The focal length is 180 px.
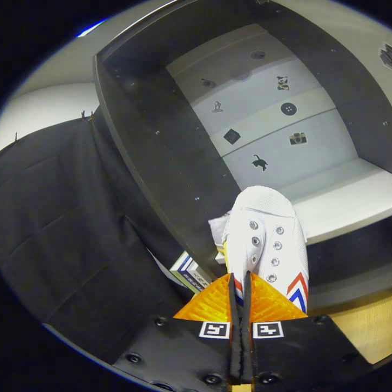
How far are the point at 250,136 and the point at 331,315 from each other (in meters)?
0.553

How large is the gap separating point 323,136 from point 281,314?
44.8cm

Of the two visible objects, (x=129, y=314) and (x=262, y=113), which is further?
(x=129, y=314)

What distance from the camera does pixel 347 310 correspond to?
0.656ft

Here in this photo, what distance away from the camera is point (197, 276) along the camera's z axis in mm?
394

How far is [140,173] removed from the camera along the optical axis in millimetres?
248

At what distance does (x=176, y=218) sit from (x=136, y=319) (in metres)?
0.842

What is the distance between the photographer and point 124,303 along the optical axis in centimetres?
68.5

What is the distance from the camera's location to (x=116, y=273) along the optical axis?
0.748 m

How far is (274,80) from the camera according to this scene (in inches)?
13.29

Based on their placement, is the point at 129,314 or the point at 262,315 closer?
the point at 262,315

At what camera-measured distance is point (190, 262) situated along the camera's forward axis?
0.434 metres

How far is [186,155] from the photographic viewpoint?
34.9 centimetres

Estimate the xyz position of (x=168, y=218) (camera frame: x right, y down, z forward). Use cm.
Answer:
(-4.1, 3.6, 25.0)

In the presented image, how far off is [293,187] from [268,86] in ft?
1.046

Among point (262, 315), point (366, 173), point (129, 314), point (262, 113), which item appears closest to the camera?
point (262, 315)

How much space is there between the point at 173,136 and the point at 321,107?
14.22 inches

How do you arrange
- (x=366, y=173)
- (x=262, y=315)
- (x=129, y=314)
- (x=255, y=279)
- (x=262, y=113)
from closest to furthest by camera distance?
(x=262, y=315), (x=255, y=279), (x=366, y=173), (x=262, y=113), (x=129, y=314)

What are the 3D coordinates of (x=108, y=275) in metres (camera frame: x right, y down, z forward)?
(-0.463, 0.422, 0.723)

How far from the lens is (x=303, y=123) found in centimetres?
34.6

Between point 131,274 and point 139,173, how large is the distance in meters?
0.758

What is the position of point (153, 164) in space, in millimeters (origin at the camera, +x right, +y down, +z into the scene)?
(-69, -57, 275)

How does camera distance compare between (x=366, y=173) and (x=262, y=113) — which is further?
(x=262, y=113)
